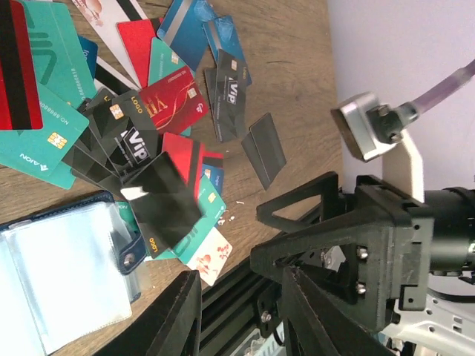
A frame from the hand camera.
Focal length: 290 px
Given the red card seen at (174, 100) and the black VIP card seen at (231, 72), the object more distant from the gripper's fingertips is the black VIP card.
Since the red card seen at (174, 100) won't move, the teal credit card seen at (61, 70) must go to the right in the image to meet it.
